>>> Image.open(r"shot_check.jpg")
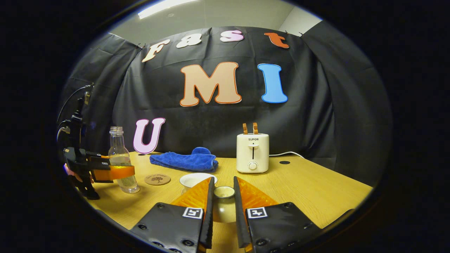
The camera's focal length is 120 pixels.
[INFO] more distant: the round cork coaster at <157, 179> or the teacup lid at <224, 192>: round cork coaster
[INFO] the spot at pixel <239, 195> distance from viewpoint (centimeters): 9.4
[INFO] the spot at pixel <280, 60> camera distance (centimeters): 59.1
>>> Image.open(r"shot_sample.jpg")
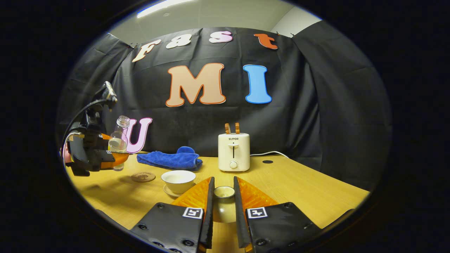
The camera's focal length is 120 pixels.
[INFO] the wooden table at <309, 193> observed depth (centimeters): 17.6
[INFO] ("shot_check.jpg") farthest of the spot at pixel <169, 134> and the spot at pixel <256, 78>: spot at pixel <169, 134>
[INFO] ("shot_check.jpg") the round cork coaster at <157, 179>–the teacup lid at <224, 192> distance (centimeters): 31.6
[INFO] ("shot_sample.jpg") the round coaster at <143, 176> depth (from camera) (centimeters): 29.2
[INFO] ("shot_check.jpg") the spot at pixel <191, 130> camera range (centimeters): 69.8
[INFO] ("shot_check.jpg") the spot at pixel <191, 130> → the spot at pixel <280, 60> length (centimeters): 83.2
